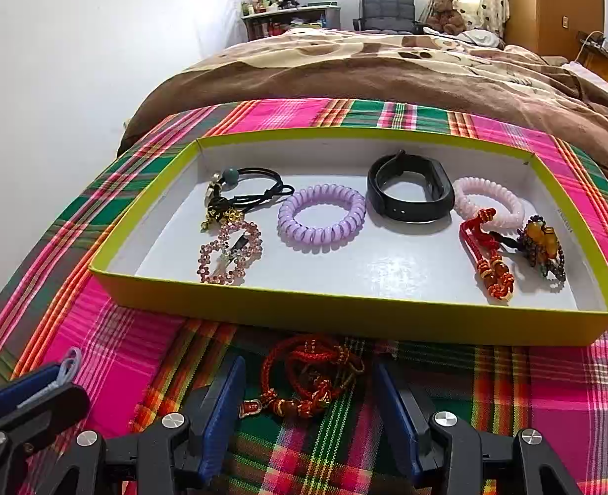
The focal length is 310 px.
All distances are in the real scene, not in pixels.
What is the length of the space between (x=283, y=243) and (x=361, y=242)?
0.044m

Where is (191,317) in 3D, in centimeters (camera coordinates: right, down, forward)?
(-5.7, 3.4, 14.5)

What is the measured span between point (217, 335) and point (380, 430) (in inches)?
3.42

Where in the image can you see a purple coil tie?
[321,217]

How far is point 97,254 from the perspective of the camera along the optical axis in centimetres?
14.4

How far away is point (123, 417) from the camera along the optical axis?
0.361ft

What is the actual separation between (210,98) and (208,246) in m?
0.663

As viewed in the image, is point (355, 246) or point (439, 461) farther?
point (355, 246)

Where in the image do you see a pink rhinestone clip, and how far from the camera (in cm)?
(229,252), 17.2 cm

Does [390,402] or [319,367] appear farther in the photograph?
[319,367]

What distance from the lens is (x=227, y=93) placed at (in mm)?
666

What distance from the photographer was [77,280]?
0.595 feet

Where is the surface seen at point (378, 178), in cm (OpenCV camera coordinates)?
(4.9, -4.6, 19.5)

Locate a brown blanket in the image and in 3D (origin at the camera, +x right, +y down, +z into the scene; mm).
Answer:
(408, 75), at (254, -436, 644)

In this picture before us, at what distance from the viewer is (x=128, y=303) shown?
151 millimetres

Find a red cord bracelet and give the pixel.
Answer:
[308,381]

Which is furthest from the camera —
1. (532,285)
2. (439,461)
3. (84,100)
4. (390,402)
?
(84,100)

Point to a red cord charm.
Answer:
[486,253]

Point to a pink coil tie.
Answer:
(489, 199)

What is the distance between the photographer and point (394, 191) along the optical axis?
0.667 ft

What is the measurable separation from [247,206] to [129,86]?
5.399ft

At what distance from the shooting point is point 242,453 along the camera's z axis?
0.323 ft

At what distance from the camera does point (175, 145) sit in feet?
1.064
